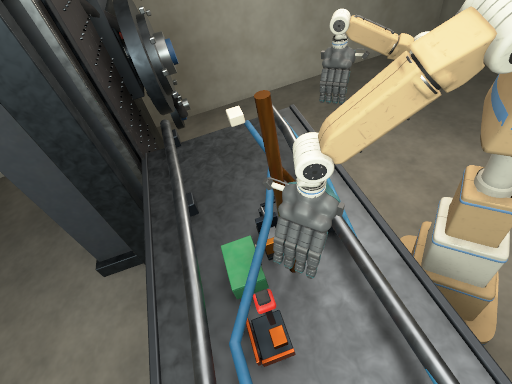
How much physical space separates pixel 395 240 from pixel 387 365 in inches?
17.62

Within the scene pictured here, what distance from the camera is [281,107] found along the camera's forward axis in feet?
11.154

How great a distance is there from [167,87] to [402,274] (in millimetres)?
1669

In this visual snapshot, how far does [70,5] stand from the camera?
4.702 feet

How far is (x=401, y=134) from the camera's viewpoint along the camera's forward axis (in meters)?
2.750

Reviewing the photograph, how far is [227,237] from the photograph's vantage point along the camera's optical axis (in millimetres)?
1358

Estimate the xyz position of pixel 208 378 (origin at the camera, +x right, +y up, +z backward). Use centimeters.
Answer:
(-12.9, -50.6, -82.2)

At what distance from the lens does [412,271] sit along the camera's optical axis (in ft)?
3.607

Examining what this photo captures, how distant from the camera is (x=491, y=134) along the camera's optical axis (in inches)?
32.36

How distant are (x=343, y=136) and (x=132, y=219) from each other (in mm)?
1676

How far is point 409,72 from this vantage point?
0.412 meters

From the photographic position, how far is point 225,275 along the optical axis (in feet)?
4.040

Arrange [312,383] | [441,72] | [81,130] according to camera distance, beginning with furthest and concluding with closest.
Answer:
[81,130]
[312,383]
[441,72]

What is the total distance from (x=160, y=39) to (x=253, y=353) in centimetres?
179.7

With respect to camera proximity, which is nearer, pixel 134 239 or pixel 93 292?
pixel 134 239

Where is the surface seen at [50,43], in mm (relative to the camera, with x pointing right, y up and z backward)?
(-853, 617, -1258)

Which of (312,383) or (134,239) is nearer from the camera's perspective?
(312,383)

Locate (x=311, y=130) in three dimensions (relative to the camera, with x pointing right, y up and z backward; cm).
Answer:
(31.7, 35.2, -173.4)

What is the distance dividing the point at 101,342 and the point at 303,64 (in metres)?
3.352

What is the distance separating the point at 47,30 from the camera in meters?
1.226

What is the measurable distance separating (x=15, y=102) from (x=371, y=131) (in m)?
1.438

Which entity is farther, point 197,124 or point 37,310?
point 197,124

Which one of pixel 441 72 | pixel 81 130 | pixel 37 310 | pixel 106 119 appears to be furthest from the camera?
pixel 37 310
